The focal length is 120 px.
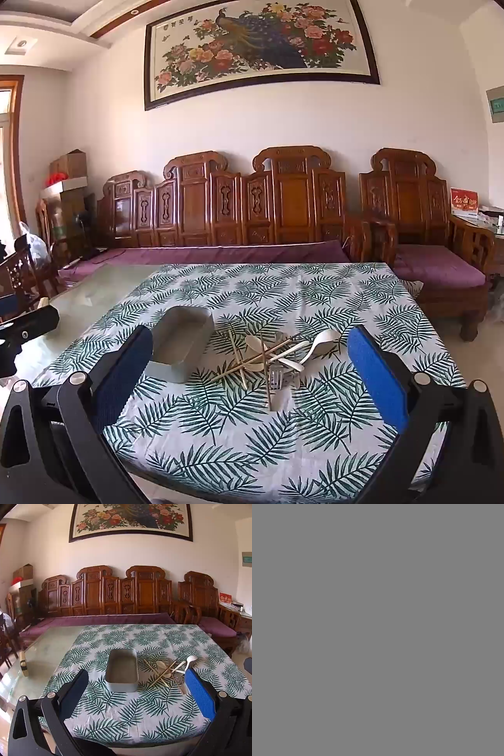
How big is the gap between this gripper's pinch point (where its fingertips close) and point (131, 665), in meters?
0.413

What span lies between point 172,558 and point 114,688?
1.678 metres

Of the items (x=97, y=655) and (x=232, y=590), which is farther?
(x=232, y=590)

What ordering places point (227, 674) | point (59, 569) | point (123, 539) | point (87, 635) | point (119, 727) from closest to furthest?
1. point (119, 727)
2. point (227, 674)
3. point (87, 635)
4. point (123, 539)
5. point (59, 569)

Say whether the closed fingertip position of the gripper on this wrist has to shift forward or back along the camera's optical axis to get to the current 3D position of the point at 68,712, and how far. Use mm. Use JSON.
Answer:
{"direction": "back", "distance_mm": 61}

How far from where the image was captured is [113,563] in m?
1.441

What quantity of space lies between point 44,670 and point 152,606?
1.389 m

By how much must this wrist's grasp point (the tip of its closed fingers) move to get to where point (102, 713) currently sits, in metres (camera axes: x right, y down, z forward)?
(-0.094, 0.225, 0.182)

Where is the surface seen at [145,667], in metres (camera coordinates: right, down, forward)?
(0.087, 0.168, 0.509)

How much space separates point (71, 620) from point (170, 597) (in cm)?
133.7

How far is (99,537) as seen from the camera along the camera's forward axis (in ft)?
4.194

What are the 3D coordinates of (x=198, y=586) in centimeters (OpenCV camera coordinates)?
(101.2, -64.0, 140.2)

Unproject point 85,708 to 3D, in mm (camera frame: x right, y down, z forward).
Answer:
(-146, 262, 325)

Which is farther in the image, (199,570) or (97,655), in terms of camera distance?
(199,570)

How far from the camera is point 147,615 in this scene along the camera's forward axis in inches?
56.76

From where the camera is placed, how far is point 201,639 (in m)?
0.703

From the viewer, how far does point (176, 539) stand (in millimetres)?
1215

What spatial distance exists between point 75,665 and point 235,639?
160.3 cm

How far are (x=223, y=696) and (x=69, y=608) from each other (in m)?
1.817

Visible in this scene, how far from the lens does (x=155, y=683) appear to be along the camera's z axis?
1.386ft

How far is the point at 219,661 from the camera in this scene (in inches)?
19.07

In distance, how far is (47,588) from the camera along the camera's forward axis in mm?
1540

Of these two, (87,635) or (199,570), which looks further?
(199,570)

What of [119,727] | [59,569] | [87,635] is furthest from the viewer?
[59,569]

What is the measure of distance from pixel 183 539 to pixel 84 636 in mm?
1774

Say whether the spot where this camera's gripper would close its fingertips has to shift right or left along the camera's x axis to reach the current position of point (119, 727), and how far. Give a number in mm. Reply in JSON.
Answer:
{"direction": "left", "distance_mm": 37}

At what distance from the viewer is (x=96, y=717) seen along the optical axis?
295 millimetres
